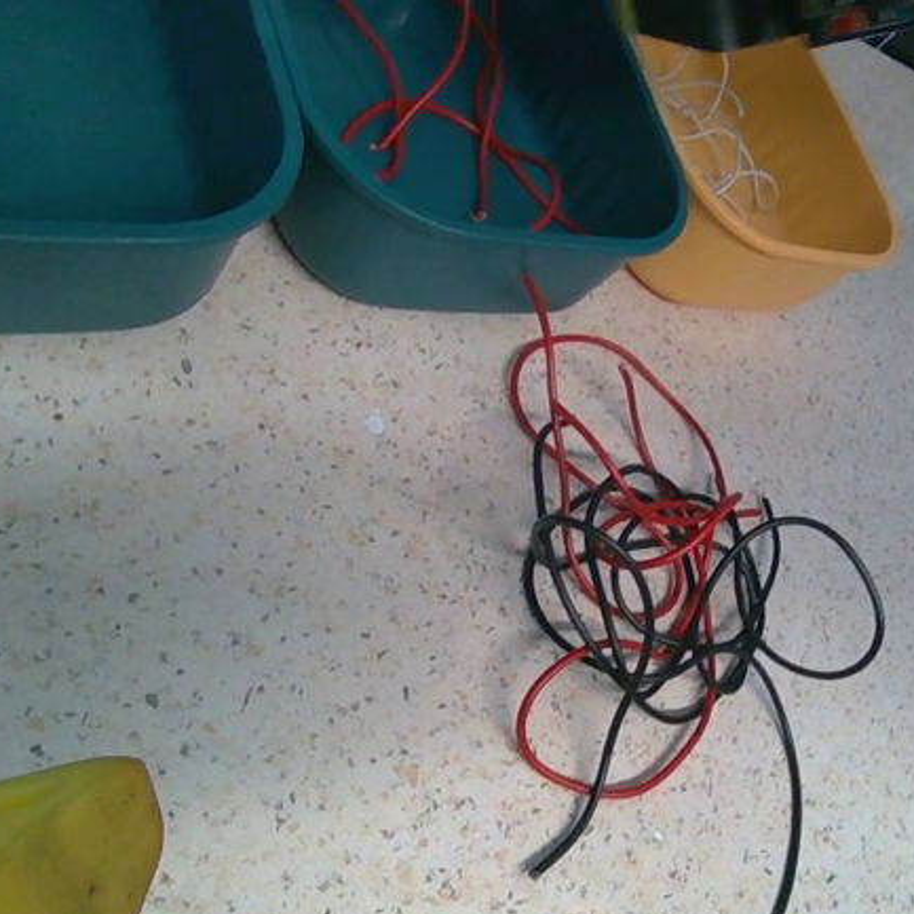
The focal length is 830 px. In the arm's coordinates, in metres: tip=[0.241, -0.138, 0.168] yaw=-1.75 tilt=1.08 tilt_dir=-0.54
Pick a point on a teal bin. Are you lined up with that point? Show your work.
Teal bin: at (446, 243)
Going straight down, the gripper lands at: (225, 881)
Error right in the image ≈ 0.019 m
Error up in the image ≈ 0.184 m
Image right, in the arm's axes = (cos(yaw), sin(yaw)) = (cos(-1.75), sin(-1.75)) = (-0.178, -0.984)
Image up, in the arm's axes = (-sin(yaw), cos(yaw)) = (0.984, -0.178)
Move = error right × image right + error up × image up = 0.019 × (-0.178, -0.984) + 0.184 × (0.984, -0.178) = (0.178, -0.051) m
Target = tip + move = (0.241, -0.138) + (0.178, -0.051) = (0.419, -0.189) m
Length of the move = √(0.178² + (-0.051)²) = 0.185 m
Lined up (within 0.02 m)? 0.185 ≥ 0.02, so no
